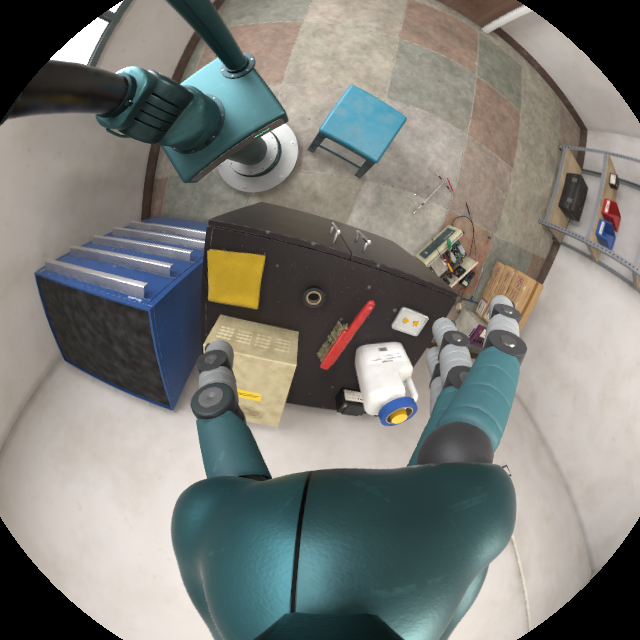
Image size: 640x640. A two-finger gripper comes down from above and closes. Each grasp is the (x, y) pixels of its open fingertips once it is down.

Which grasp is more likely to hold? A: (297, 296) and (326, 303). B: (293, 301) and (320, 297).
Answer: A

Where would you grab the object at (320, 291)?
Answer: [[298, 295], [327, 294]]

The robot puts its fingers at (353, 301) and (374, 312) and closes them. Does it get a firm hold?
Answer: No

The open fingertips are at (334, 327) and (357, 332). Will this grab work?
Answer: Yes

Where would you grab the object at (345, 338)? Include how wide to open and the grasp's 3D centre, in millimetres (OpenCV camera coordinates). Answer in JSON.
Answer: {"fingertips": [[330, 334], [350, 343]], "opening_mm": 73, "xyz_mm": [63, 58, 687]}

